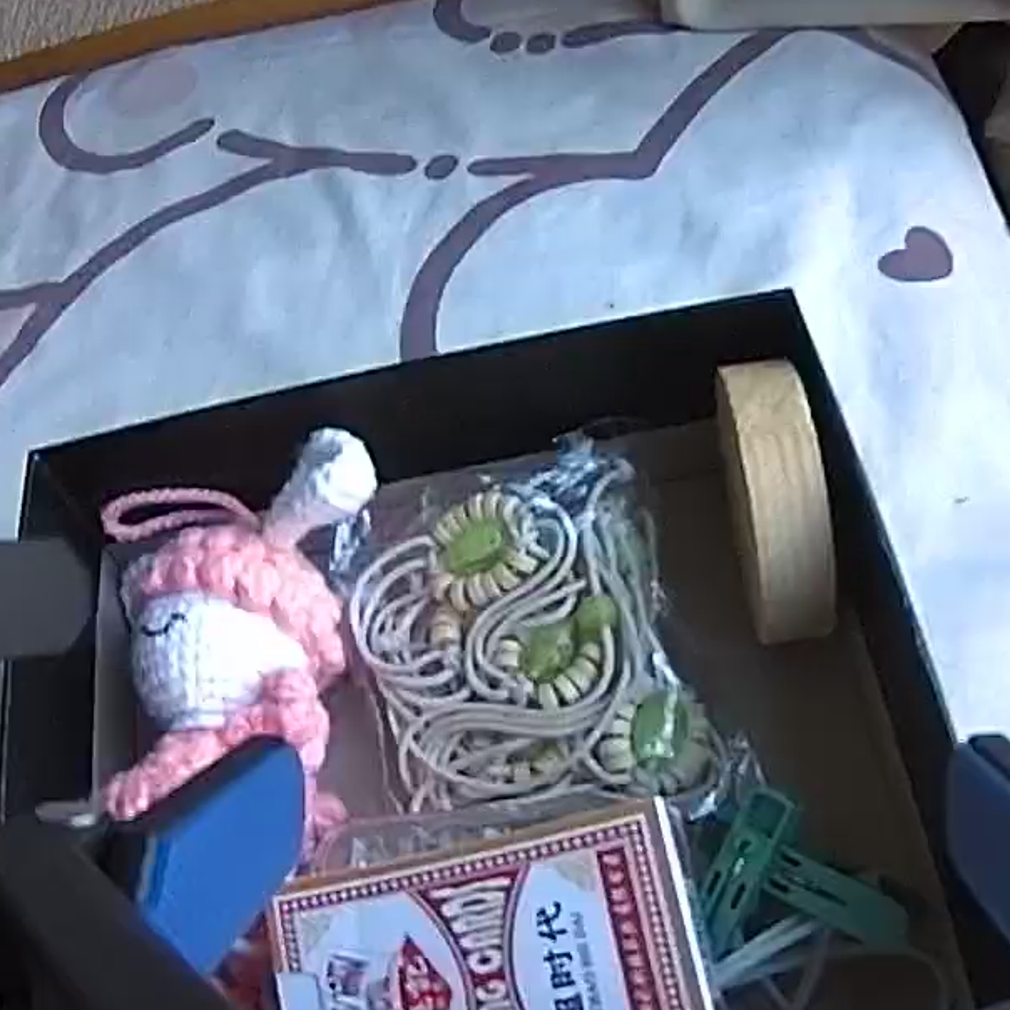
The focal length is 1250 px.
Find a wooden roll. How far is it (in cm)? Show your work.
Position in the image: (780, 517)
Edge pixels: (759, 361), (800, 642)
Size in pixels = √((800 − 759)² + (642 − 361)²) = 284 px
Physical size ≈ 6.5 cm
Distance from the camera = focal length × physical size ÷ size in pixels = 1250 × 6.5 ÷ 284 = 28.6 cm
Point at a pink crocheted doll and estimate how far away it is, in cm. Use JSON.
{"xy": [219, 651], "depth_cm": 27.1}
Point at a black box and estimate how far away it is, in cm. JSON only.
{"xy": [428, 392], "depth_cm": 29.8}
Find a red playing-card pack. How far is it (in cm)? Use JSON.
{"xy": [512, 960], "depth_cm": 22.6}
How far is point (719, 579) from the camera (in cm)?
30.1
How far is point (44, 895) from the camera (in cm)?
7.4
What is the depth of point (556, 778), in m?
0.275
